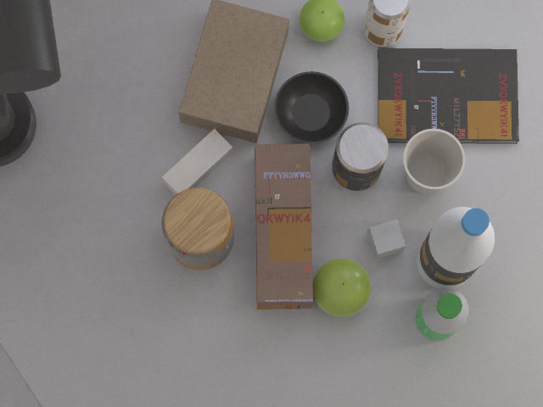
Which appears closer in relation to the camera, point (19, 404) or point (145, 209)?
point (145, 209)

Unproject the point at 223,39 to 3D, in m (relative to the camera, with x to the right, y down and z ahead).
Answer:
(-0.063, -0.216, 2.155)

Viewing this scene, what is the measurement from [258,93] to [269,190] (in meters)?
0.133

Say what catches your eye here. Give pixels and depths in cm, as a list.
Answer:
- can [385, 21]: 210.0 cm
- bottle [456, 247]: 194.2 cm

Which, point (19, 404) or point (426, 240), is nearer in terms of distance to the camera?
point (426, 240)

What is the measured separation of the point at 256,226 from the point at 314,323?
0.156 metres

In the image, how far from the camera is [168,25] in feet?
7.281

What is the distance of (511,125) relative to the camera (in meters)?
2.185

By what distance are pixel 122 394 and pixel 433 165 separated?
0.510 metres

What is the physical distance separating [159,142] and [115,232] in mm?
135

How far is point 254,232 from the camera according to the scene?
216.8 cm

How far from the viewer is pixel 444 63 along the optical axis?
7.219 ft

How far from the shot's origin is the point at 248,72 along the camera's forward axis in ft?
7.045

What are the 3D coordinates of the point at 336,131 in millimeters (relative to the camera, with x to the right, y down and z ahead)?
(86, -95, 2163)

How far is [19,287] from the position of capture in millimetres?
2150

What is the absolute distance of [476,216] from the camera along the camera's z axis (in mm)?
1869

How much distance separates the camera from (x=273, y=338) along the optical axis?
7.027 feet

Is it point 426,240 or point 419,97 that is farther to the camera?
point 419,97
